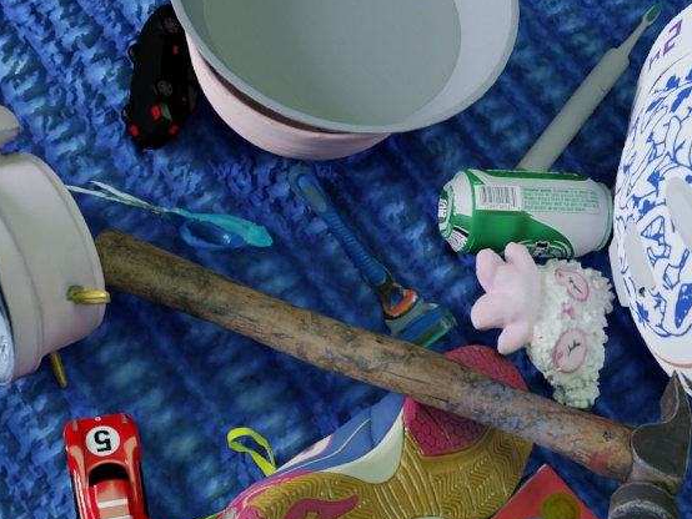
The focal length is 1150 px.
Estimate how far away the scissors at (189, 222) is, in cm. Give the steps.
Edges: (68, 190), (273, 242)
True size across the line of sight ≈ 11.8 cm
Size in pixels = √((273 − 68)² + (242 − 190)²) = 211 px
Distance = focal length × true size ÷ size in pixels = 1150 × 11.8 ÷ 211 = 64.3 cm
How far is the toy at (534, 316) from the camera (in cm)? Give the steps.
Edges: (568, 259), (568, 406)
True size across the line of sight ≈ 8.8 cm
Size in pixels = 406 − 259 = 147 px
Distance = focal length × true size ÷ size in pixels = 1150 × 8.8 ÷ 147 = 68.8 cm
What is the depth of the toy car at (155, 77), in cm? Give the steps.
Edges: (170, 4), (153, 149)
True size across the line of sight ≈ 8.8 cm
Size in pixels = √((170 − 153)² + (149 − 4)²) = 146 px
Distance = focal length × true size ÷ size in pixels = 1150 × 8.8 ÷ 146 = 69.3 cm
